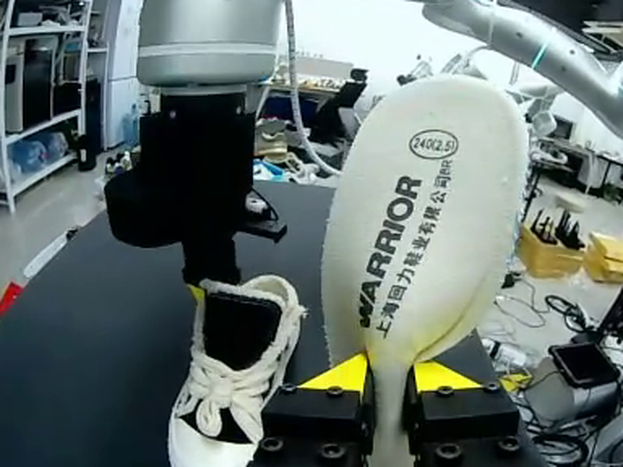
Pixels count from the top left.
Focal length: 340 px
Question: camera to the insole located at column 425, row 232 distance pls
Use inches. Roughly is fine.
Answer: about 4 inches

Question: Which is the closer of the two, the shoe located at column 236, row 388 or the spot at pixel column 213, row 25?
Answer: the spot at pixel column 213, row 25

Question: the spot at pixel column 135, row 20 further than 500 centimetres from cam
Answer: no

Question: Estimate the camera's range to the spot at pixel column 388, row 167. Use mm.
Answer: about 117 millimetres

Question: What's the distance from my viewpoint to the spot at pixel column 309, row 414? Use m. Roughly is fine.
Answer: about 0.08 metres

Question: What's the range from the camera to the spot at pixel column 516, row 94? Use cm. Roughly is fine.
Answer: about 121 centimetres

